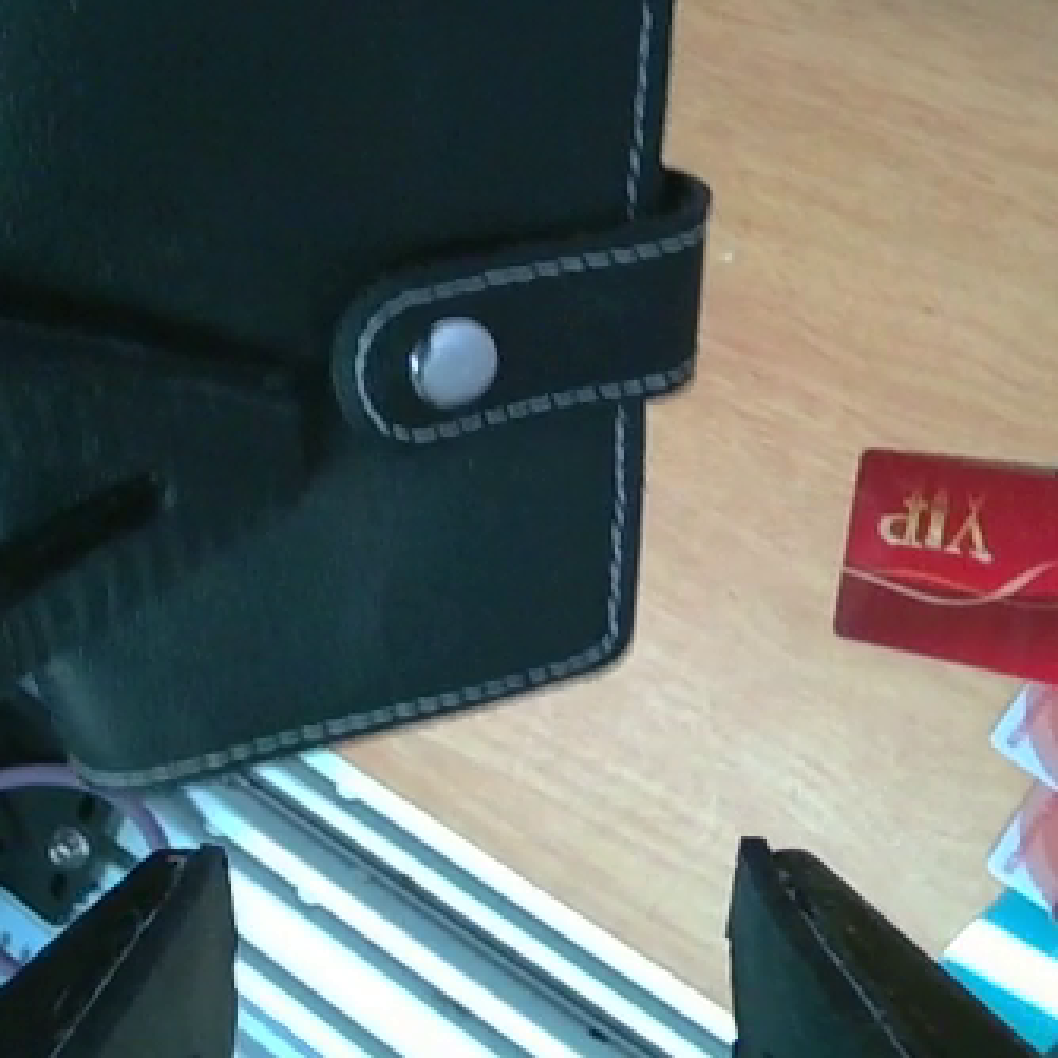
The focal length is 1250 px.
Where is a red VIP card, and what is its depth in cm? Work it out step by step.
Location: (999, 568)
Edge pixels: (1001, 670), (1039, 474)
Size in pixels = √((1039 - 1001)² + (670 - 474)²) = 200 px
Physical size ≈ 5.2 cm
Depth = focal length · physical size / size in pixels = 1250 · 5.2 / 200 = 32.5 cm
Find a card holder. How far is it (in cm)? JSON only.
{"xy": [274, 71], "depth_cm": 11.2}
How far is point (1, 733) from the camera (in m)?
0.460
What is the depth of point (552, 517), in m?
0.150
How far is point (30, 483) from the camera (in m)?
0.125
